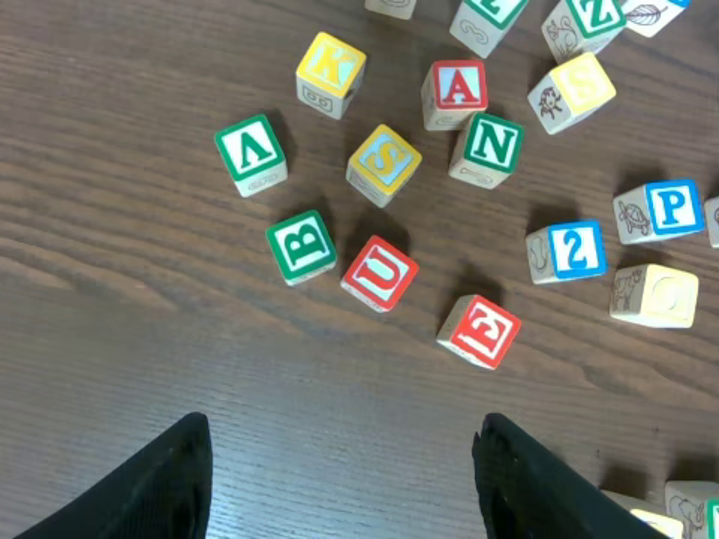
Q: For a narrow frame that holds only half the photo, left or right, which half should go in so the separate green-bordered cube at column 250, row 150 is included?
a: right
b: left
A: b
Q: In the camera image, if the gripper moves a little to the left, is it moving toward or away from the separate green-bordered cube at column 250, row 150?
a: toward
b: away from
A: a
